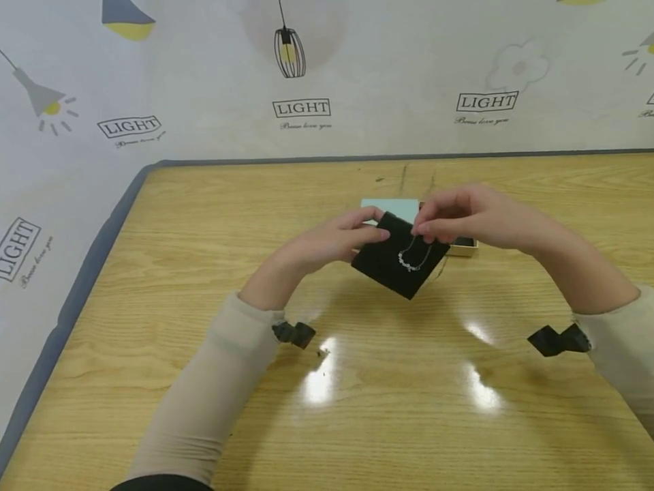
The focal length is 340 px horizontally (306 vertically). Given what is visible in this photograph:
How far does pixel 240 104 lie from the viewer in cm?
55.8

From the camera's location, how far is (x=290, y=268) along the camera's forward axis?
0.344 metres

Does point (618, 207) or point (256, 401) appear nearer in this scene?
point (256, 401)

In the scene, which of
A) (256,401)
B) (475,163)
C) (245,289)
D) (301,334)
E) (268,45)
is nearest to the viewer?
(245,289)

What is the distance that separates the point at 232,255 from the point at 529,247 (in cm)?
42.0

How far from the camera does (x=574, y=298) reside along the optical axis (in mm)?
288

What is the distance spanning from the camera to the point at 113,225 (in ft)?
2.012

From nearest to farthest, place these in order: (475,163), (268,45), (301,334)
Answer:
1. (301,334)
2. (268,45)
3. (475,163)

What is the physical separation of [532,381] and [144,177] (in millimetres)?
731

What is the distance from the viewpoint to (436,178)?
595mm

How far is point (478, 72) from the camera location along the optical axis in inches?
19.14

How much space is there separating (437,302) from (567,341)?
7.31 inches

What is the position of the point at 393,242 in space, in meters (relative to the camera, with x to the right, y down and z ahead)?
(0.076, -0.004, 0.384)

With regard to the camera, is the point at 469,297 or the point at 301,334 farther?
the point at 469,297

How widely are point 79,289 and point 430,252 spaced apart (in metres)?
0.522

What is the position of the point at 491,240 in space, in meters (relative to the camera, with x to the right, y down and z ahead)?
(0.148, -0.005, 0.300)

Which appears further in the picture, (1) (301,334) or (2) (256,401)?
(2) (256,401)

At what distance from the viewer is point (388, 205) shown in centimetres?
51.7

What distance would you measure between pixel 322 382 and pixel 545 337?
260mm

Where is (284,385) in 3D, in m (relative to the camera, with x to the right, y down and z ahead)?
(-0.053, 0.196, 0.435)

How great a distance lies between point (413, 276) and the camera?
1.253 feet

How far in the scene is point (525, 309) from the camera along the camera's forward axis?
44.9 centimetres

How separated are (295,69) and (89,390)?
22.13 inches
